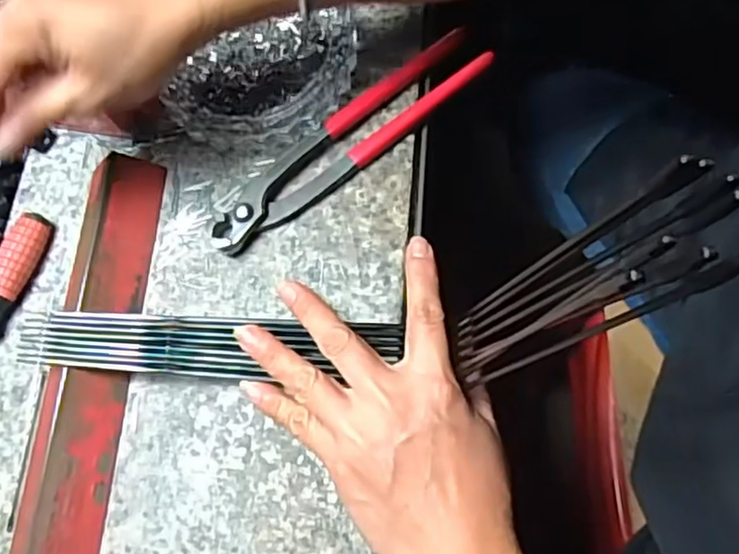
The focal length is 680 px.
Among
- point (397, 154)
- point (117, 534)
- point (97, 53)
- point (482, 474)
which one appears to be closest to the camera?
point (97, 53)

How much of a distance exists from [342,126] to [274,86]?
5.4 centimetres

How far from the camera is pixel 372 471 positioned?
323mm

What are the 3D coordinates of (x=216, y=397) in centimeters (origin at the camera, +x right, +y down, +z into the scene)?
(-8.5, 6.5, 37.5)

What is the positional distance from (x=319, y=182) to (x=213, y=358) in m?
0.118

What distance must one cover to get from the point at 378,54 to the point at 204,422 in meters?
0.248

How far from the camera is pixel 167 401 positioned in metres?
0.378

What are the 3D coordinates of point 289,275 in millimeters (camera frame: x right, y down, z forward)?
(-48, -2, 392)

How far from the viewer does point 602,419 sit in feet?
2.180

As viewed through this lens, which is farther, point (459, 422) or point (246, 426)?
point (246, 426)

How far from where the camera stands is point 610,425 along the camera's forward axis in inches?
25.58

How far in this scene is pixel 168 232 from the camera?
40.9cm

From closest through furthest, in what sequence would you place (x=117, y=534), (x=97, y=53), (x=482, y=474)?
(x=97, y=53) < (x=482, y=474) < (x=117, y=534)

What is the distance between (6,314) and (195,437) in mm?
147

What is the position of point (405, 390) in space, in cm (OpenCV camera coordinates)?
(1.5, 5.2, 33.0)

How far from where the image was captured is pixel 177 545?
35.5 cm

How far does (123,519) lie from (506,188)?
566 mm

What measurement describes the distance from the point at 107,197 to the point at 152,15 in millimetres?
141

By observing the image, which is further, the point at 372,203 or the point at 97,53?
the point at 372,203

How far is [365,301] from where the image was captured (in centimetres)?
38.2

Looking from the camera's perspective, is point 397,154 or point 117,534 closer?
point 117,534

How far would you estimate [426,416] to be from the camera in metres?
0.325

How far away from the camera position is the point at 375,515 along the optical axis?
32.8 centimetres
